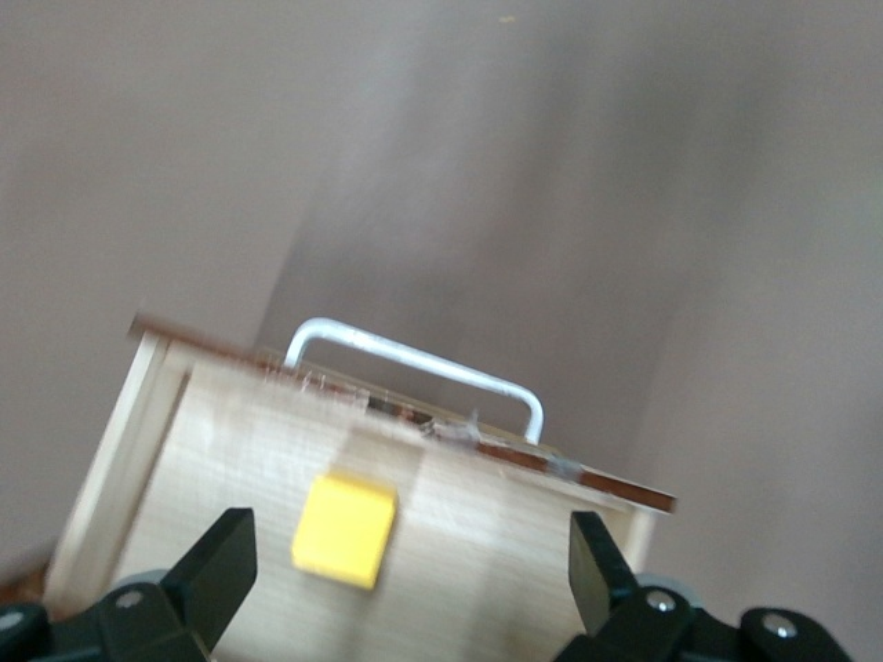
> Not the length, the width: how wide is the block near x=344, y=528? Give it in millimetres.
54 mm.
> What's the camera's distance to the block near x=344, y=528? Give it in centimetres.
31.2 cm.
